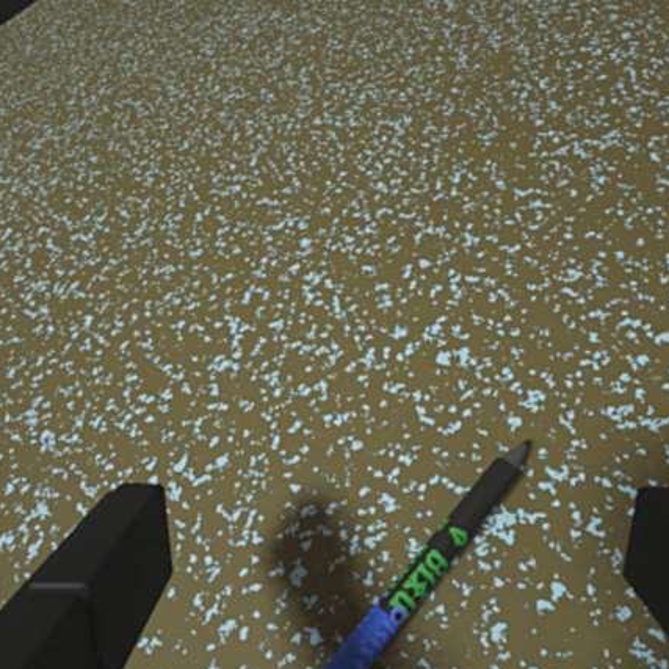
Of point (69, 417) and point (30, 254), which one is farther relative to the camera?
point (30, 254)

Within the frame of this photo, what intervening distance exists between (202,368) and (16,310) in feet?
0.375

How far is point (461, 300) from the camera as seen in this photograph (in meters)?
0.187

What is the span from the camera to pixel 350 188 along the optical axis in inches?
9.84

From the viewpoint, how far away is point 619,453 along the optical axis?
13.6cm

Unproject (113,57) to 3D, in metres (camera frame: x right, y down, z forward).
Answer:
(-0.187, -0.236, 0.457)

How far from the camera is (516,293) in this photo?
18.2cm

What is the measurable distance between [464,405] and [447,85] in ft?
0.711

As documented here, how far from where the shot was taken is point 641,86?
25.1 cm

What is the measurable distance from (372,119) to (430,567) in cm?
24.4

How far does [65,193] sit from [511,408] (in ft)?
0.942

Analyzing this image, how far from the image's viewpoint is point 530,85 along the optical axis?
0.904ft

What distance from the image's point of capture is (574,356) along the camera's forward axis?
6.28 inches

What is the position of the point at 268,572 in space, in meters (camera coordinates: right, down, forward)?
(-0.018, 0.067, 0.138)

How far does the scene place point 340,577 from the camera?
5.20 inches
